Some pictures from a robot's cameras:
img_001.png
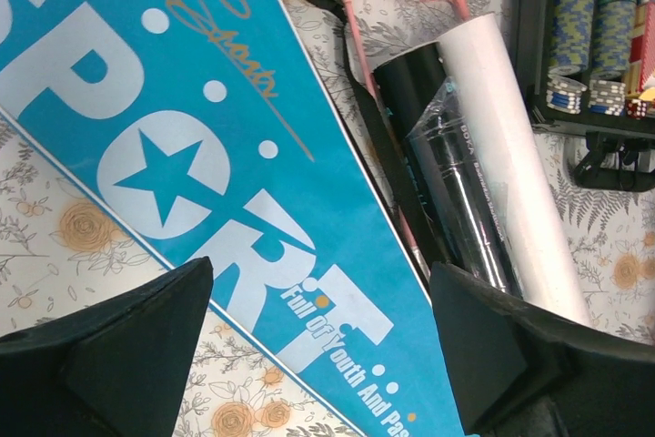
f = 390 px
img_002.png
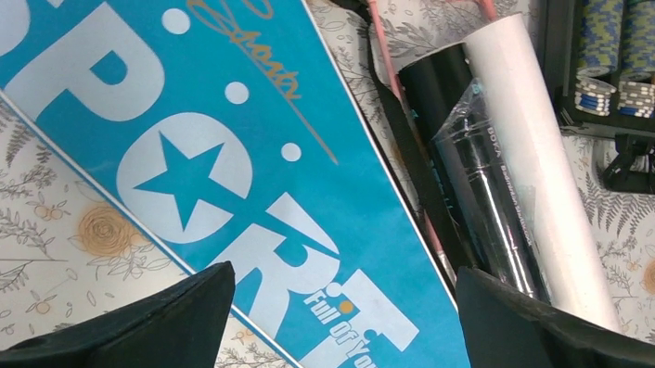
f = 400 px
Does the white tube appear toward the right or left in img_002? Right
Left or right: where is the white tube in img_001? Right
